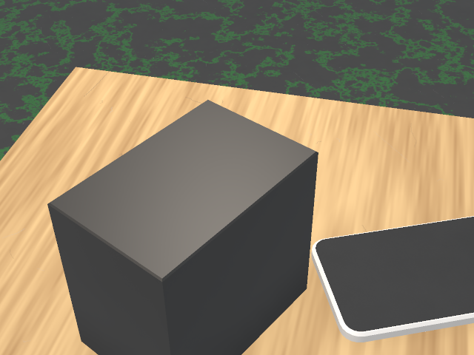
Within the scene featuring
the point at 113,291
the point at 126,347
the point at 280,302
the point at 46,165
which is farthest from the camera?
the point at 46,165

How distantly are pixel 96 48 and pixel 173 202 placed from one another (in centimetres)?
176.8

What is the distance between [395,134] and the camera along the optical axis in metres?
0.505

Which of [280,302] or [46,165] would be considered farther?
[46,165]

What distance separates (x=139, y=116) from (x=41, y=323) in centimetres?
19.5

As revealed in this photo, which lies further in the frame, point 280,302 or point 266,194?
point 280,302

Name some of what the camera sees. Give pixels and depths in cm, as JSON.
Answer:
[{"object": "box", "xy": [189, 238], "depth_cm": 28.7}]

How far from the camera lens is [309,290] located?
395mm

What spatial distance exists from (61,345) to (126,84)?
0.251 metres

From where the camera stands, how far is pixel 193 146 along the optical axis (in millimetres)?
335

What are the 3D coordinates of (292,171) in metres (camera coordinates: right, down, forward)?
(0.026, -0.003, 0.320)

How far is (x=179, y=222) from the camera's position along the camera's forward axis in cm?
29.5

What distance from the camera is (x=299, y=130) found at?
51.0 cm

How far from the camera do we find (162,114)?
20.76 inches

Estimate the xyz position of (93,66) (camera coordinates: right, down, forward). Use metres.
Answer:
(-0.392, -0.305, 1.917)

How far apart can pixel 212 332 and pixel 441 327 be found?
129mm

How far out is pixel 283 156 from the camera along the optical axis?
0.328 metres

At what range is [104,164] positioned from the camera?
18.97 inches
